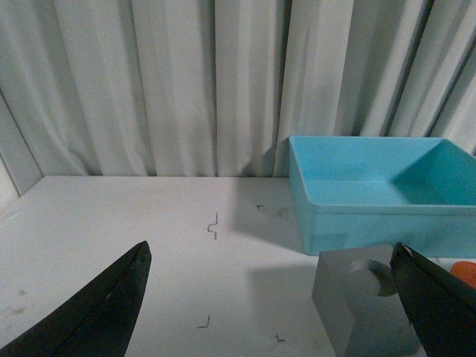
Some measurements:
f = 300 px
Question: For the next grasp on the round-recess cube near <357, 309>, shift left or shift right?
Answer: right

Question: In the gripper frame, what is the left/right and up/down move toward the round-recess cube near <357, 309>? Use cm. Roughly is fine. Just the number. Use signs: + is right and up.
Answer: [+11, -18]

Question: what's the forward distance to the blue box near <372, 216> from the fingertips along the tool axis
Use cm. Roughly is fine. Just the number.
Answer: 25

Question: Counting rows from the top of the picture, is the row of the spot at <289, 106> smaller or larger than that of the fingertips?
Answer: smaller

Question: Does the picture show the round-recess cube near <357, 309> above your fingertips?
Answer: no

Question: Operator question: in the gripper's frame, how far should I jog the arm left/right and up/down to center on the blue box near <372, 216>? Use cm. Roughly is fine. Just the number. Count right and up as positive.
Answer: [+17, -17]

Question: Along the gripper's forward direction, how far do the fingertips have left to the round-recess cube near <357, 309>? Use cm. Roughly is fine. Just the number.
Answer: 11

